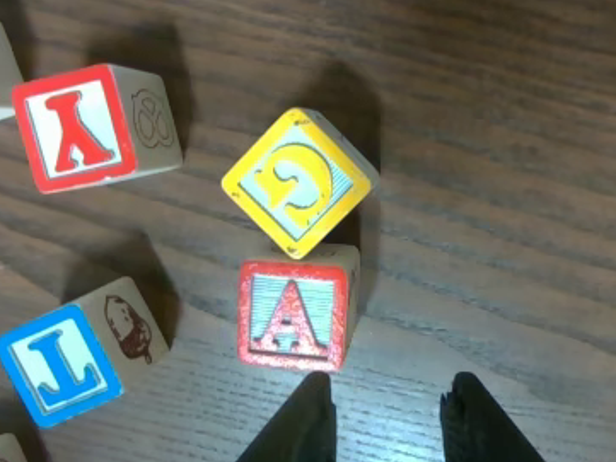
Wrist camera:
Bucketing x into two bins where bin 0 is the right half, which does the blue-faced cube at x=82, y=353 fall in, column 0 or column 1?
Column 1
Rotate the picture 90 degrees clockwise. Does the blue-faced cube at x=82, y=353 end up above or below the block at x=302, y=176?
Above
